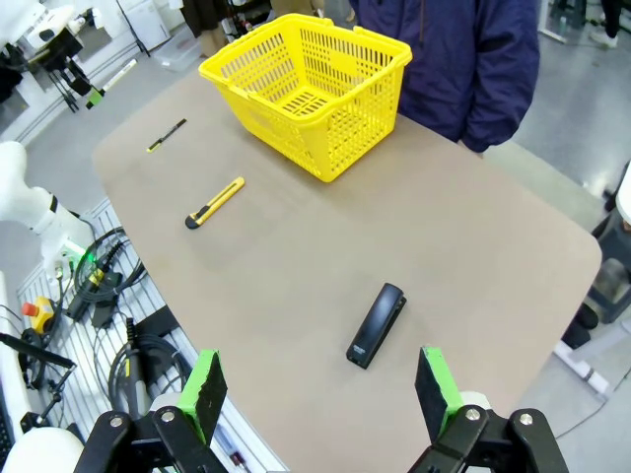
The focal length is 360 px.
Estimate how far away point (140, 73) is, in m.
3.121
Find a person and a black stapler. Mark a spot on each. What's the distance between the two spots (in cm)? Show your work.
Person: pixel (463, 59), depth ≈ 63.0 cm
Black stapler: pixel (377, 326), depth ≈ 45.8 cm
Offset in the image plane ≈ 54.3 cm
Depth offset = 63.0 - 45.8 = 17.2 cm
Distance = √(offset in the image plane² + depth offset²) = √(54.3² + 17.2²) = 57.0 cm
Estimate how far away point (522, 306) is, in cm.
46.7
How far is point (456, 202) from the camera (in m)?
0.578
